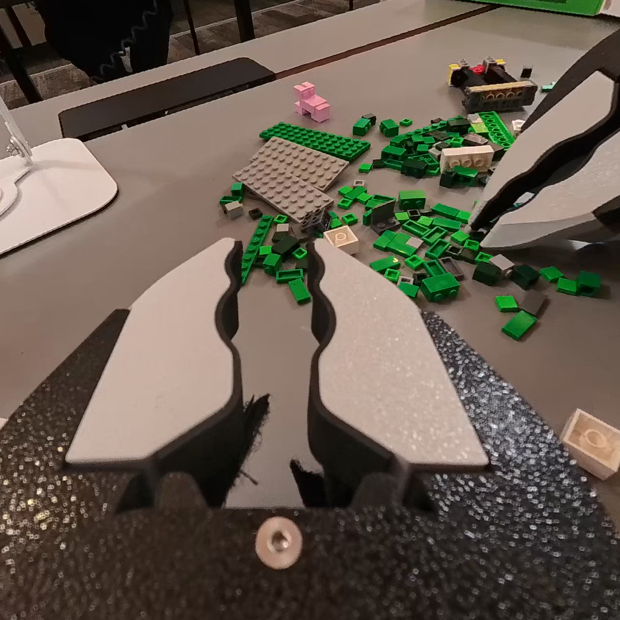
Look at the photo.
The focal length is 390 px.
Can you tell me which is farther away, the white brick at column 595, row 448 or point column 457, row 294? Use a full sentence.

In this photo, of the white brick at column 595, row 448 and point column 457, row 294, the more distant one is point column 457, row 294.

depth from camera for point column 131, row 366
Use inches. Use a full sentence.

The z-distance from the camera to point column 131, row 366 is 3 inches.

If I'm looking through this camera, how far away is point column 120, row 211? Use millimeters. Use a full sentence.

The range from the camera to point column 120, row 211 is 287 millimeters.

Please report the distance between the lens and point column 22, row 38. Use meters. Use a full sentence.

From the lens, point column 22, row 38 is about 2.77 meters away.

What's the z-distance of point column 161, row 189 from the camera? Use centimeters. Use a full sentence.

Point column 161, row 189 has a depth from the camera of 30 centimeters.

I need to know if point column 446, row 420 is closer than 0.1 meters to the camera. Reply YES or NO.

YES

